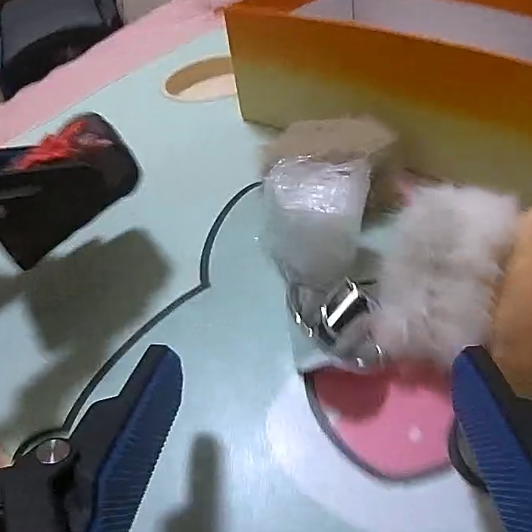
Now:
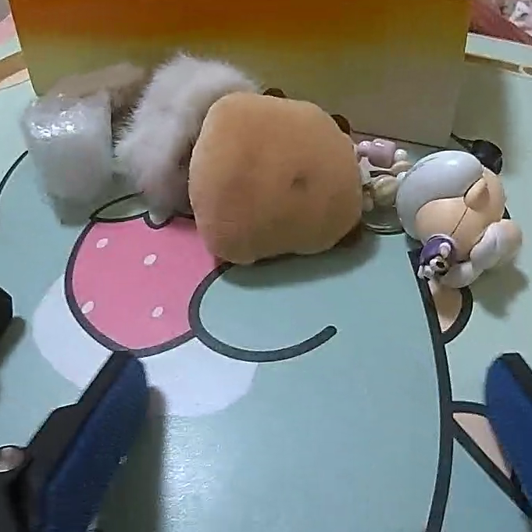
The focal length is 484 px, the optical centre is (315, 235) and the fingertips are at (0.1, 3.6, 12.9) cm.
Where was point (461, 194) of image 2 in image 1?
out of view
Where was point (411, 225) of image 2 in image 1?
out of view
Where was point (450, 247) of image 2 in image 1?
out of view
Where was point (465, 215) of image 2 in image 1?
out of view
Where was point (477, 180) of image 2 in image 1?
out of view
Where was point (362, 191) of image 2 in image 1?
out of view
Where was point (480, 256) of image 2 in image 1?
out of view
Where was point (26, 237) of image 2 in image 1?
[249, 309]
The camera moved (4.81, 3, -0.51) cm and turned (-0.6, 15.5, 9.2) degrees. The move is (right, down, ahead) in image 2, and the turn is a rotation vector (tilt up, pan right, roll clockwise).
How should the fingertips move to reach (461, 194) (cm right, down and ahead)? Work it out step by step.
In image 1: out of view, so can't triangulate
Depth ≈ 12.9 cm
Right of the camera = (x − centre x) × depth ÷ focal length = (461 − 315) × 12.9 ÷ 484 = 3.9 cm
Down from the camera = (y − centre y) × depth ÷ focal length = (194 − 235) × 12.9 ÷ 484 = -1.1 cm
From the fingertips = (right, down, depth) − fingertips = (3.9, -1.1, 12.9) − (0.1, 3.6, 12.9) = (3.8, -4.7, 0.0) cm
Would the fingertips close on that exact spot? no
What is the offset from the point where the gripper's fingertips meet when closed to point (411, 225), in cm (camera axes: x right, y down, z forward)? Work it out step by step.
In image 1: out of view, so can't triangulate
Depth ≈ 14.0 cm
Right of the camera = (x − centre x) × depth ÷ focal length = (411 − 315) × 14.0 ÷ 484 = 2.8 cm
Down from the camera = (y − centre y) × depth ÷ focal length = (225 − 235) × 14.0 ÷ 484 = -0.3 cm
From the fingertips = (right, down, depth) − fingertips = (2.8, -0.3, 14.0) − (0.1, 3.6, 12.9) = (2.7, -3.9, 1.1) cm
Would the fingertips close on that exact spot? no
